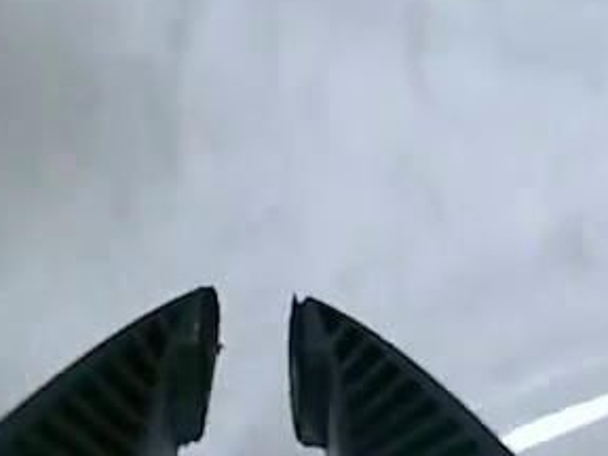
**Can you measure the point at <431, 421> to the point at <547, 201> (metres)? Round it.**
0.10m

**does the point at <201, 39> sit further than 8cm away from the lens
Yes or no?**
yes

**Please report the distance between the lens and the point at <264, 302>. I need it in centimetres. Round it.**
19cm

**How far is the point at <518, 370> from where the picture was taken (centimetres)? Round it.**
20cm

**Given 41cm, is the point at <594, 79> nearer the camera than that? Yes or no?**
yes

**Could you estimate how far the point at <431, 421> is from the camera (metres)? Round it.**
0.11m

